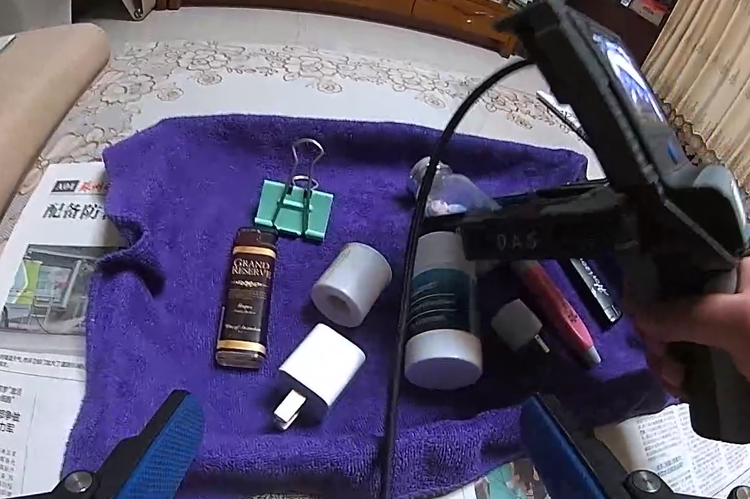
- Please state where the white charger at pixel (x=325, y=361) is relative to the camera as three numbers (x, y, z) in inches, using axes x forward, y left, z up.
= [6.5, 0.6, -1.3]
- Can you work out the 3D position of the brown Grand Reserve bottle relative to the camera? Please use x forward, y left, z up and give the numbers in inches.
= [7.3, 2.2, -0.7]
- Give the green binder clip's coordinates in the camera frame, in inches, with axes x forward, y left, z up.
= [9.1, 1.6, 1.7]
